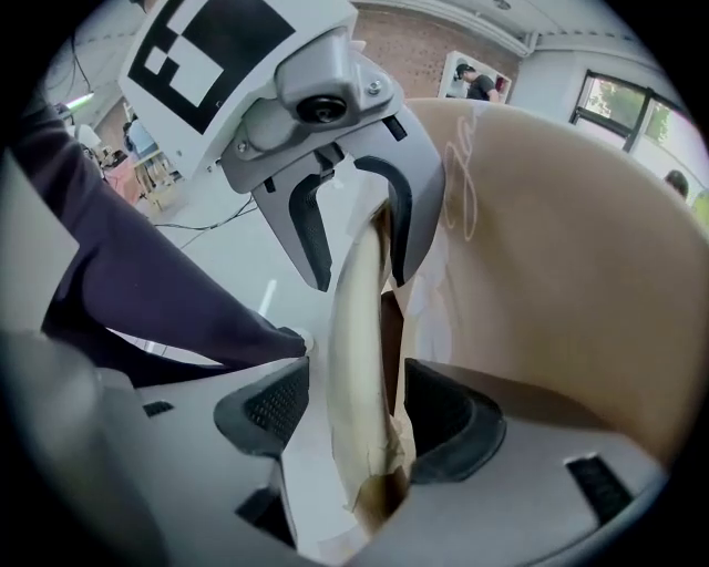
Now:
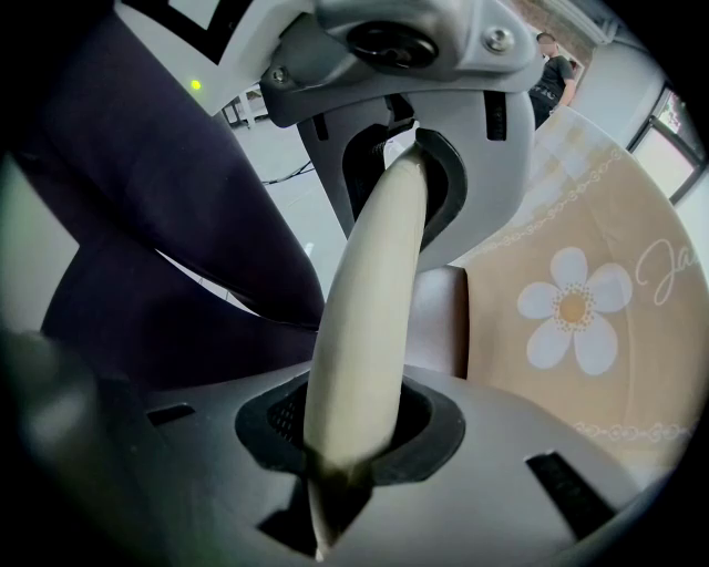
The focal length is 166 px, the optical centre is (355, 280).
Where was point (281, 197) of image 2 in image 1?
[224, 239]
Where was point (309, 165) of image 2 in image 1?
[251, 206]
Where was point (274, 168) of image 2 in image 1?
[222, 210]
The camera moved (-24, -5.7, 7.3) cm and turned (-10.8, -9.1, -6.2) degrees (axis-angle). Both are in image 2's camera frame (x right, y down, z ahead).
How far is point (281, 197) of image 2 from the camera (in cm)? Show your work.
In image 1: (224, 239)
Lens distortion: too large to triangulate
Estimated depth ~ 102.0 cm
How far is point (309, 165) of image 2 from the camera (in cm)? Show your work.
In image 1: (251, 206)
Lens distortion: too large to triangulate
Estimated depth ~ 104.9 cm
